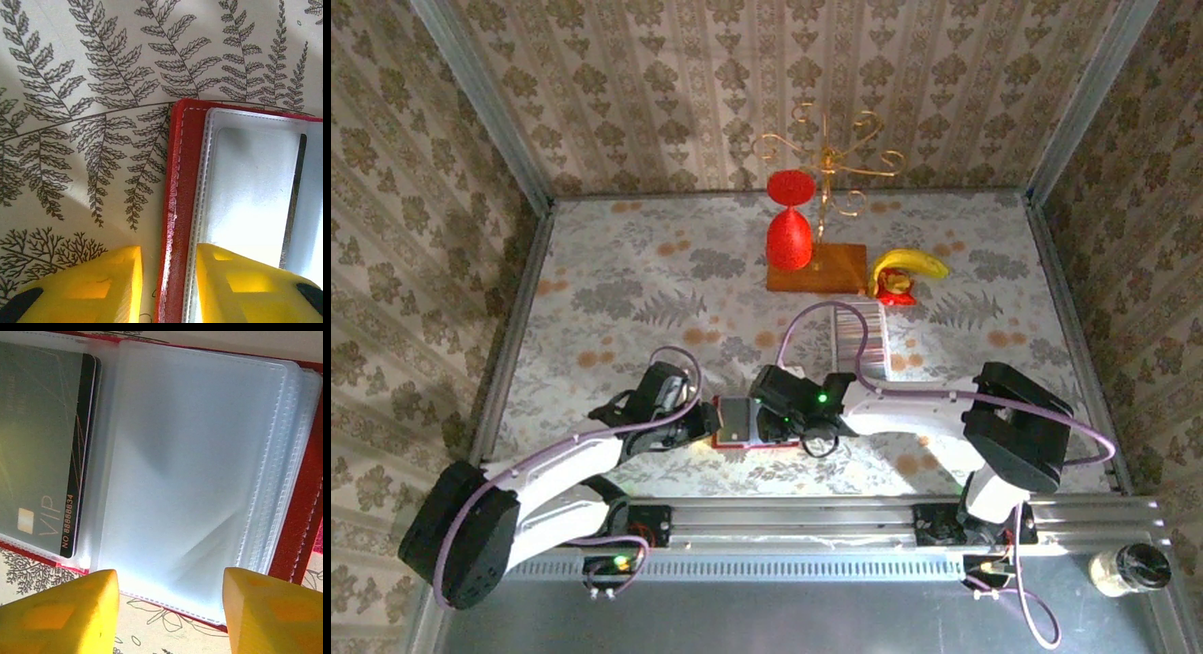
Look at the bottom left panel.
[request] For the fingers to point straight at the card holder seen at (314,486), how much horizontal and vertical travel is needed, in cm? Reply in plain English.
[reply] Shift it 4.9 cm to the right and 2.4 cm up.
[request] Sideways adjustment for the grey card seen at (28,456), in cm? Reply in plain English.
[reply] Around 6.0 cm to the left.
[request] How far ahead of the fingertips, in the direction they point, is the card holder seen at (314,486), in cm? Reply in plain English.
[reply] Something like 2.0 cm.
